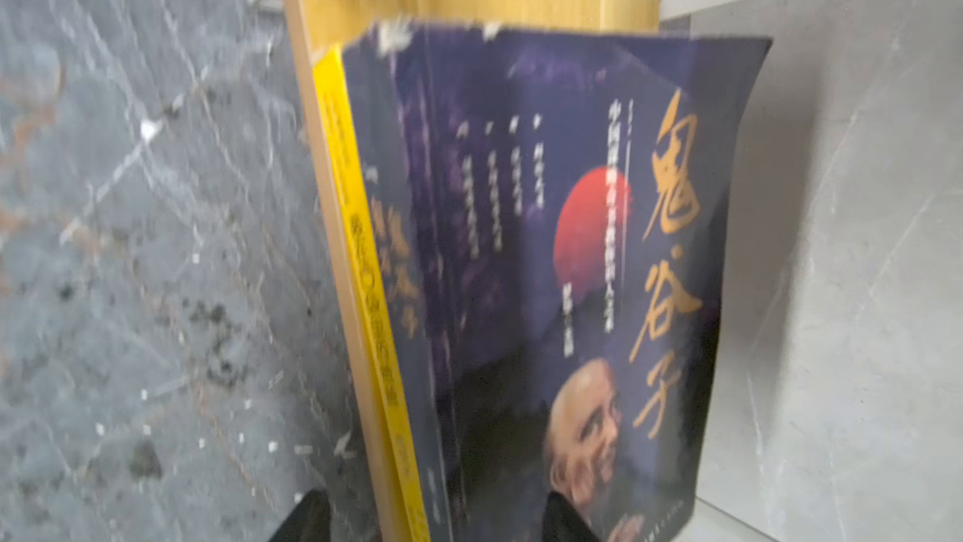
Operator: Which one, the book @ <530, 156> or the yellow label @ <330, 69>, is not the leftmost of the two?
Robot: The book
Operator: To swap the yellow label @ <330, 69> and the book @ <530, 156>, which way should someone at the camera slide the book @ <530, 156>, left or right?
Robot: Left
